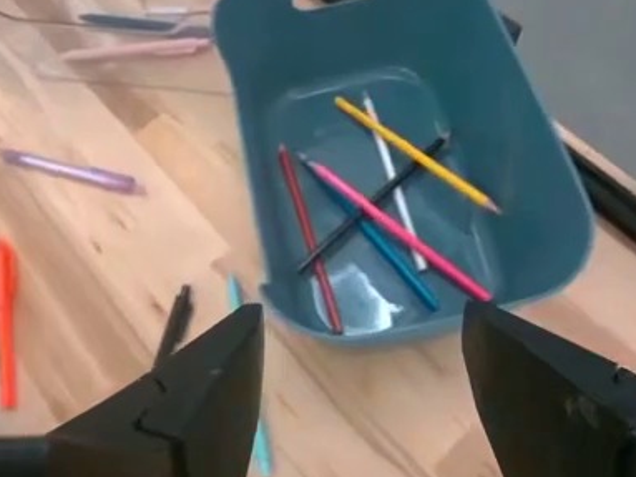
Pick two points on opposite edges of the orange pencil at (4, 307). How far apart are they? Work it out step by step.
Real size ≈ 13.5 cm
Edge pixels: (4, 240), (4, 408)
Apparent size = 408 − 240 = 168 px
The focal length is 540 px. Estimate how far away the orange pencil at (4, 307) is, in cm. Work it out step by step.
Distance = focal length × real size / apparent size = 540 × 13.5 / 168 = 43.4 cm
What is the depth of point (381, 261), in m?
0.41
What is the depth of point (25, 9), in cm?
56.2
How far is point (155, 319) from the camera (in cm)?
40.9
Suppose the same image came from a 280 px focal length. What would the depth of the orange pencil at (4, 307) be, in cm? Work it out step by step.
Distance = focal length × real size / apparent size = 280 × 13.5 / 168 = 22.5 cm
